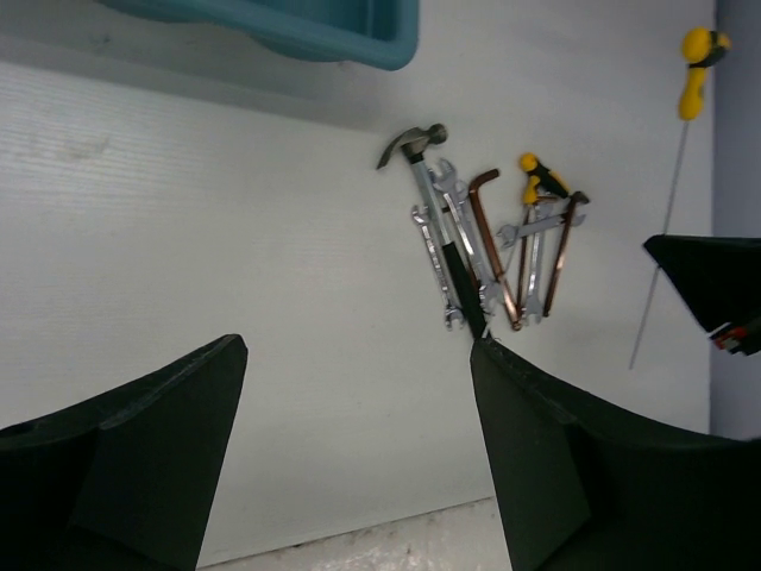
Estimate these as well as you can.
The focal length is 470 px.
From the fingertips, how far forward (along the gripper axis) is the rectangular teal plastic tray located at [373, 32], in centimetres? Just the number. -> 31.9
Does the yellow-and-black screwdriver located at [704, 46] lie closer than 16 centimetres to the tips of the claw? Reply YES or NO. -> NO
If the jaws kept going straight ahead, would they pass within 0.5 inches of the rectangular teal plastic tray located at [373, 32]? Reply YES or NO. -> NO
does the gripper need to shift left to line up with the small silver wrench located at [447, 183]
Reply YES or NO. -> NO
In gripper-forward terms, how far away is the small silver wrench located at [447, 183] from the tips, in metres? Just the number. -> 0.303
